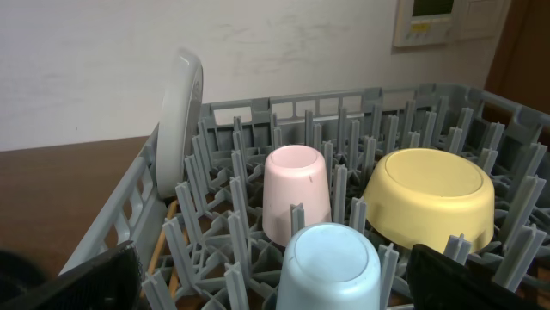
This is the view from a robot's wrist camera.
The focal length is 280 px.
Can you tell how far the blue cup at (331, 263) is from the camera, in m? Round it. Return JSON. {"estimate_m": 0.16}
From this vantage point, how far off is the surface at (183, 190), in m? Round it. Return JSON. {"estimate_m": 0.28}
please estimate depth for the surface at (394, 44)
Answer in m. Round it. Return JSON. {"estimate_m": 0.60}
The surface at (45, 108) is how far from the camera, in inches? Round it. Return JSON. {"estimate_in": 23}
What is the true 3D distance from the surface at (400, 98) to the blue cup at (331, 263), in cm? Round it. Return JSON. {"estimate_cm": 43}
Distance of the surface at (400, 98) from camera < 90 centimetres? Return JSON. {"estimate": true}
